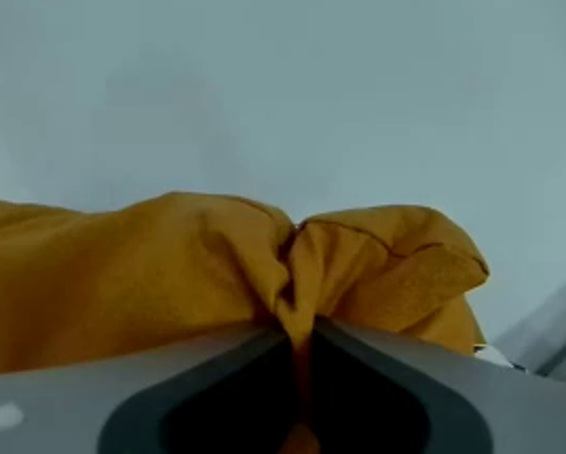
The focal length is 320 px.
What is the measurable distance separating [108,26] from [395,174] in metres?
0.278

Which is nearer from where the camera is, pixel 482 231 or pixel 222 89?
pixel 222 89

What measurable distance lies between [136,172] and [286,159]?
0.489 feet

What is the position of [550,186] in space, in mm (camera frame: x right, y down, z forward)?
(290, -33, 281)

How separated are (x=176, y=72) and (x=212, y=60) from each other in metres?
0.033

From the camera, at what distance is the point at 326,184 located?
295 millimetres

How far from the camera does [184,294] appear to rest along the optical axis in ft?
0.345

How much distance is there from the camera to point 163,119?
0.851 ft

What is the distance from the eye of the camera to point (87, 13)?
19.9cm

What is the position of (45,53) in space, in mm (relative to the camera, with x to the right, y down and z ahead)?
(-213, -142, 221)

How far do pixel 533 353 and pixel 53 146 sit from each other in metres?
0.872

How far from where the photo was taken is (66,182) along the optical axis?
31.5cm

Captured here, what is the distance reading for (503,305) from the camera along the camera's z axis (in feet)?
1.401

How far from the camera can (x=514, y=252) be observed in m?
0.350

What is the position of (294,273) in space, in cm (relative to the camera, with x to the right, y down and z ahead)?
(0.4, 1.5, 10.6)

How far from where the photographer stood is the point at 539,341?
20.40 inches

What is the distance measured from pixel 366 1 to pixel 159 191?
0.835ft

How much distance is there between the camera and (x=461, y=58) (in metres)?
0.205

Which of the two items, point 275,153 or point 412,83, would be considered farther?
point 275,153

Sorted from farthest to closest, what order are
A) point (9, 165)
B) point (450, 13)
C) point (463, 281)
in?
point (9, 165) → point (450, 13) → point (463, 281)

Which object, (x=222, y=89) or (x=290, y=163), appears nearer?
(x=222, y=89)

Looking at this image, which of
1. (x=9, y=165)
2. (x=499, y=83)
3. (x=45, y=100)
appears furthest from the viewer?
(x=9, y=165)

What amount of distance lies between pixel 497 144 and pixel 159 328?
302 millimetres
